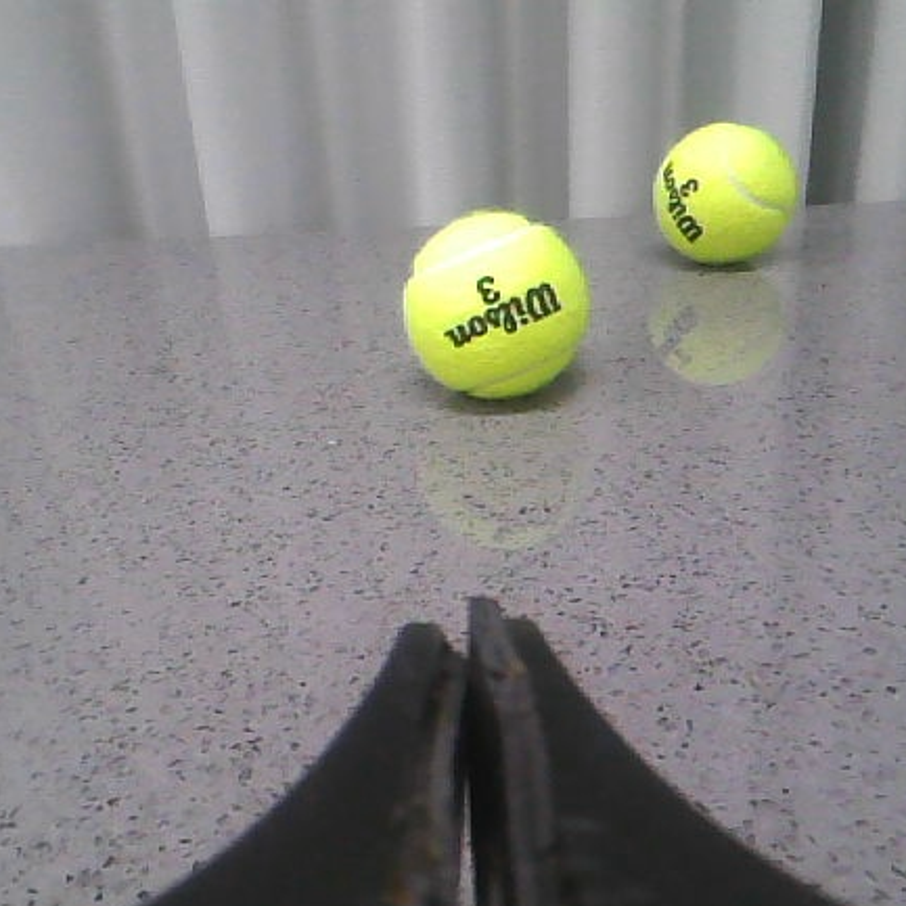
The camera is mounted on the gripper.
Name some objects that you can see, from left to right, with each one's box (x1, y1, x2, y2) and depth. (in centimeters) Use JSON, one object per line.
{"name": "yellow tennis ball", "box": [404, 209, 590, 400], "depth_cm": 33.4}
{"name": "yellow tennis ball", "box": [653, 123, 799, 264], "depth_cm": 46.3}

